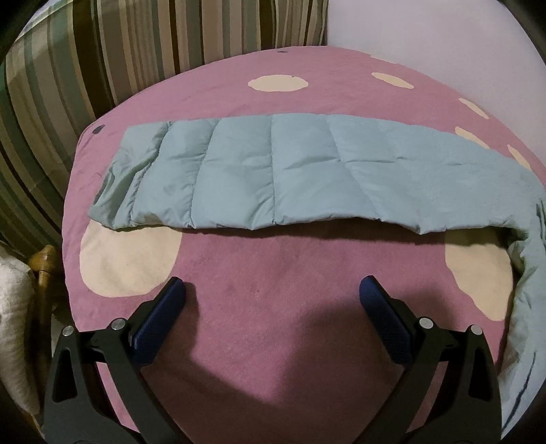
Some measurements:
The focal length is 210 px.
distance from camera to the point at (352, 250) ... 11.3 cm
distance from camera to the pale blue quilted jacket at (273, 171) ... 14.3 cm
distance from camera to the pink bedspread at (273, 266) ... 11.0 cm
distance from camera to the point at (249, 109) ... 23.0 cm
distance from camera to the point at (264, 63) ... 40.2 cm
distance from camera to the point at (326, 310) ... 9.5 cm
